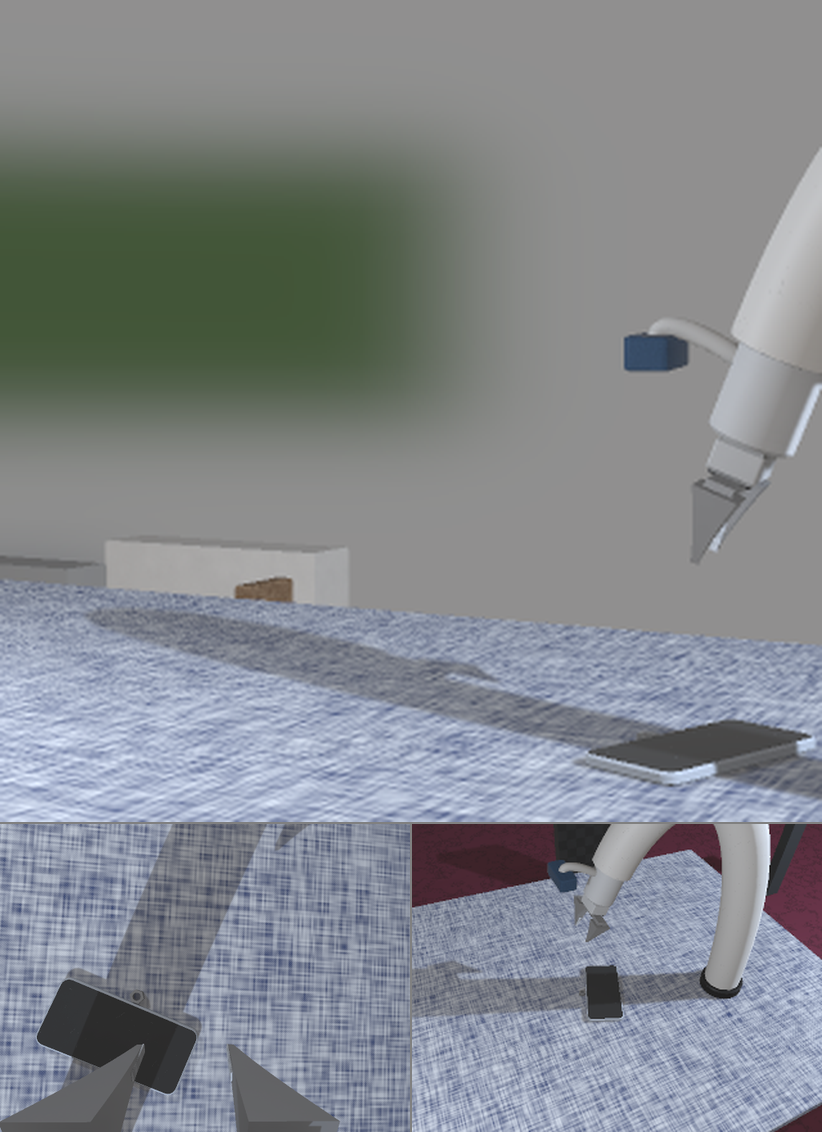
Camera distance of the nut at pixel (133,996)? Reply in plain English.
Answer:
The estimated depth of the nut at pixel (133,996) from the camera is 23.1 centimeters.
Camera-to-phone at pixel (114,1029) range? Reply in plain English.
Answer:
The z-distance from the camera to the phone at pixel (114,1029) is 22.4 centimeters.
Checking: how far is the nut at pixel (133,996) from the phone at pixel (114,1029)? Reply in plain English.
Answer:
The straight-line distance between the nut at pixel (133,996) and the phone at pixel (114,1029) is 3.7 centimeters.
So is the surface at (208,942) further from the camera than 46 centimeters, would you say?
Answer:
No.
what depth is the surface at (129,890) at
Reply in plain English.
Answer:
The distance from the camera to the surface at (129,890) comes out to 23.9 centimeters.
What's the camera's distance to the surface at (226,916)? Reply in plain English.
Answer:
The distance from the camera to the surface at (226,916) comes out to 24.7 centimeters.
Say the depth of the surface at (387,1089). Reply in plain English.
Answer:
By my estimate, the surface at (387,1089) is 25.5 centimeters from the camera.
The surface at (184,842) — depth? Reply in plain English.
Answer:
The z-distance from the camera to the surface at (184,842) is 24.6 centimeters.
